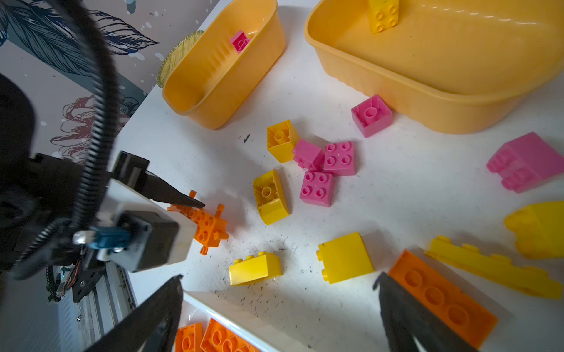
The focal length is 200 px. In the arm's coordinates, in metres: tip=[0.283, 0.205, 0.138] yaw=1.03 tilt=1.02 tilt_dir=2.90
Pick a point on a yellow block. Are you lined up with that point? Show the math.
Yellow block: pixel (496, 265)
Where the gripper would land, going straight down: (328, 284)
Error right in the picture ≈ 0.115 m
Error up in the picture ≈ 0.009 m
Picture right, in the arm's axes = (cos(yaw), sin(yaw)) = (cos(1.03), sin(1.03)) = (0.515, 0.857)
Picture up, in the arm's axes = (-sin(yaw), cos(yaw)) = (-0.857, 0.515)
Move = error right · picture right + error up · picture up = 0.115 · (0.515, 0.857) + 0.009 · (-0.857, 0.515) = (0.052, 0.103) m
Target = tip + move = (0.283, 0.205) + (0.052, 0.103) = (0.335, 0.308) m
Distance to move = √(0.052² + 0.103²) = 0.115 m
Lined up (within 0.02 m)? 0.115 ≥ 0.02, so no
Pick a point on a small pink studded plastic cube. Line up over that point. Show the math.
Small pink studded plastic cube: pixel (316, 193)
Where the gripper would land, going straight down: (328, 284)
Error right in the picture ≈ -0.004 m
Error up in the picture ≈ 0.082 m
Picture right, in the arm's axes = (cos(yaw), sin(yaw)) = (cos(1.03), sin(1.03)) = (0.515, 0.857)
Picture up, in the arm's axes = (-sin(yaw), cos(yaw)) = (-0.857, 0.515)
Move = error right · picture right + error up · picture up = -0.004 · (0.515, 0.857) + 0.082 · (-0.857, 0.515) = (-0.072, 0.039) m
Target = tip + move = (0.283, 0.205) + (-0.072, 0.039) = (0.211, 0.244) m
Distance to move = √((-0.072)² + 0.039²) = 0.082 m
Lined up before moving (within 0.02 m)? 0.082 ≥ 0.02, so no
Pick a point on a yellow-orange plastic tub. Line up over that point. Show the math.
Yellow-orange plastic tub: pixel (202, 76)
Where the gripper would land, going straight down: (328, 284)
Error right in the picture ≈ -0.223 m
Error up in the picture ≈ 0.372 m
Picture right, in the arm's axes = (cos(yaw), sin(yaw)) = (cos(1.03), sin(1.03)) = (0.515, 0.857)
Picture up, in the arm's axes = (-sin(yaw), cos(yaw)) = (-0.857, 0.515)
Move = error right · picture right + error up · picture up = -0.223 · (0.515, 0.857) + 0.372 · (-0.857, 0.515) = (-0.434, 0.000) m
Target = tip + move = (0.283, 0.205) + (-0.434, 0.000) = (-0.151, 0.205) m
Distance to move = √((-0.434)² + 0.000²) = 0.434 m
Lined up before moving (within 0.02 m)? 0.434 ≥ 0.02, so no
